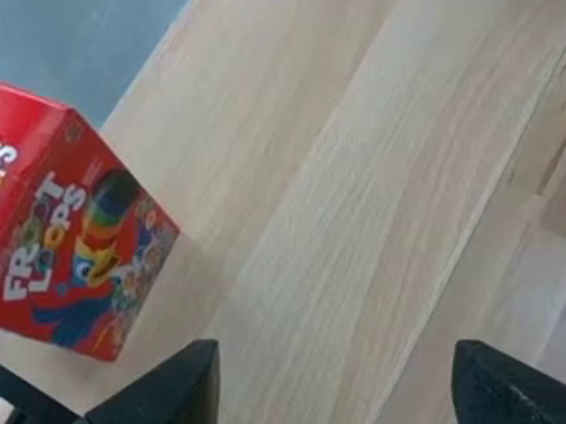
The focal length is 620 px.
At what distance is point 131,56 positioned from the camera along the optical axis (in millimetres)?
1613

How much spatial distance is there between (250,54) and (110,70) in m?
1.361

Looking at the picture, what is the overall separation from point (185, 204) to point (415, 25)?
15.2 centimetres

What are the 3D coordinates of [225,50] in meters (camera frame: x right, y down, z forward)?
(-0.031, -0.086, 0.343)

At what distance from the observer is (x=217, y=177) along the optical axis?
1.036 ft

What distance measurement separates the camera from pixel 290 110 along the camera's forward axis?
325mm

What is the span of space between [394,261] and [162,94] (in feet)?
0.499

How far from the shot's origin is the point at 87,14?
5.524ft

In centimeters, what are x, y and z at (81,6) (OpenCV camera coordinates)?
(-53.5, -54.2, 169.8)

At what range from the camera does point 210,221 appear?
0.308 m

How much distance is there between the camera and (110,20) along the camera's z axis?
5.461 ft

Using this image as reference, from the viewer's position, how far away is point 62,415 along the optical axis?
0.838 ft

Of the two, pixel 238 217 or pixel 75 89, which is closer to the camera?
pixel 238 217

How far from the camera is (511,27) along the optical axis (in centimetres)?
32.5

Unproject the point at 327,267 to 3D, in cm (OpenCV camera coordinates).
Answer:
(2.1, 2.6, 29.2)

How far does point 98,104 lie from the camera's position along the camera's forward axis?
5.154 ft

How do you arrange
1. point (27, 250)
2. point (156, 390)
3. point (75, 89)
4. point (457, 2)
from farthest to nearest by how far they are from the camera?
point (75, 89) > point (457, 2) > point (27, 250) > point (156, 390)

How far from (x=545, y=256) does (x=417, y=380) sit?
0.409 ft

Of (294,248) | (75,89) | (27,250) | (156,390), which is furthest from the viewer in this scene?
(75,89)

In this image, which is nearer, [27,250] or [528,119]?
[27,250]

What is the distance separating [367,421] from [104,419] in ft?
0.692

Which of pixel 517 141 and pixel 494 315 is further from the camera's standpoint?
pixel 494 315

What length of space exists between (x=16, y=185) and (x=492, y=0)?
0.849 feet
